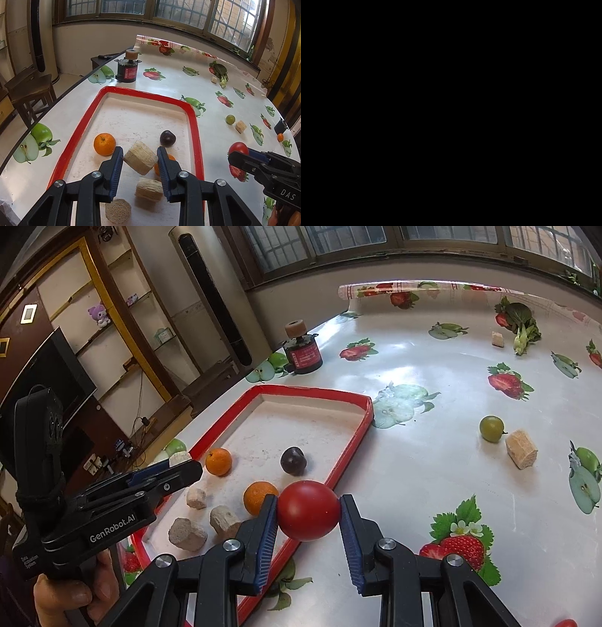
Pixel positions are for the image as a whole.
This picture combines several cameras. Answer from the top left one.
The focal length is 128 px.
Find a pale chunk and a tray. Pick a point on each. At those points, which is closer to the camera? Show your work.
Pale chunk: pixel (140, 159), depth ≈ 10.5 cm
Tray: pixel (195, 130), depth ≈ 22.7 cm
Comparison: 10.5 < 22.7
Answer: pale chunk
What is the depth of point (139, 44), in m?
0.542
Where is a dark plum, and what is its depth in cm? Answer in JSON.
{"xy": [167, 138], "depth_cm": 20.9}
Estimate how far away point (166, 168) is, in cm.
8.7
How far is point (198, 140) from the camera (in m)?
0.206
